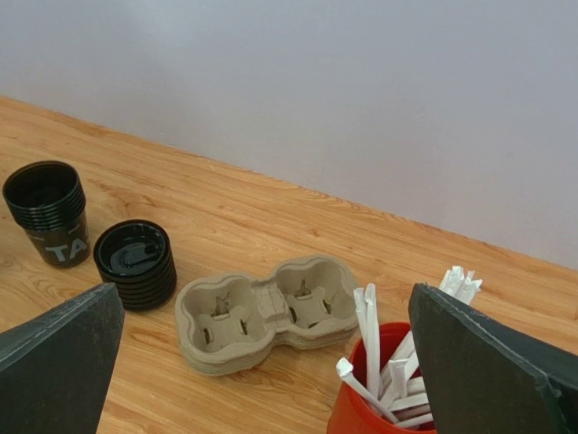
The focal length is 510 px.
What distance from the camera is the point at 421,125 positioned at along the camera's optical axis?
0.682 m

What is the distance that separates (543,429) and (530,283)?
0.710 m

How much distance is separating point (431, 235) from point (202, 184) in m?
0.365

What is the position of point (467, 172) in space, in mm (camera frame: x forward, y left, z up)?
(704, -243, 60)

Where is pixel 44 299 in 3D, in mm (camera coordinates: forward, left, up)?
(639, 318, -107)

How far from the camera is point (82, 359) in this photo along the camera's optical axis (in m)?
0.115

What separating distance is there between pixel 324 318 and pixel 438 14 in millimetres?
374

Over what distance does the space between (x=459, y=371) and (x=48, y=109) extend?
97.6cm

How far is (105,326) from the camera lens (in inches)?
5.19

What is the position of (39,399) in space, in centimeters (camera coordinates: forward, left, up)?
(9.3, 4.8, -3.5)

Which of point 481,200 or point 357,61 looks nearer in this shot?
point 357,61

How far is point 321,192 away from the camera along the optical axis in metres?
0.821

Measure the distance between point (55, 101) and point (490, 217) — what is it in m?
0.760

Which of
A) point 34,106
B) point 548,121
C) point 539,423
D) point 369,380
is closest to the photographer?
point 539,423

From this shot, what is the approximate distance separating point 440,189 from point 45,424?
27.44 inches

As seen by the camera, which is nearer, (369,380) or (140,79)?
(369,380)

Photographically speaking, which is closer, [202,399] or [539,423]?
[539,423]

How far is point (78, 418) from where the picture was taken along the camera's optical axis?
11.2 centimetres

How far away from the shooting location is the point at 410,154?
71.6 cm

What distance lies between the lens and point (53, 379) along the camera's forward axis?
0.100 meters

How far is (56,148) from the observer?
2.793 feet

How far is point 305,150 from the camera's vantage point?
0.777m

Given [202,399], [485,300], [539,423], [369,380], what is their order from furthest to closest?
[485,300] > [202,399] > [369,380] > [539,423]
